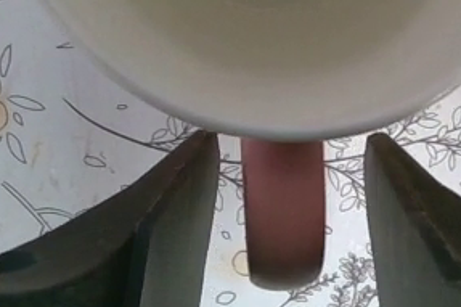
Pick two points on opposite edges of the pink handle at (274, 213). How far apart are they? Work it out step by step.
True span ~ 1.7 cm
Opposite edges: (244, 215), (324, 212)
Apparent span = sqrt((324 - 244)**2 + (215 - 212)**2) = 80 px
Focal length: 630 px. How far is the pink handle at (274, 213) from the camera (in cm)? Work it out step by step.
Distance from the camera = focal length * true span / apparent span = 630 * 1.7 / 80 = 13.4 cm
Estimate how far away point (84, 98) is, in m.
0.192
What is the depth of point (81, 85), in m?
0.192
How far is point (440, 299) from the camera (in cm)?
7.0
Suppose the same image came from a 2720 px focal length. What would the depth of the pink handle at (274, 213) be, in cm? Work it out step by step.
Distance from the camera = focal length * true span / apparent span = 2720 * 1.7 / 80 = 57.8 cm
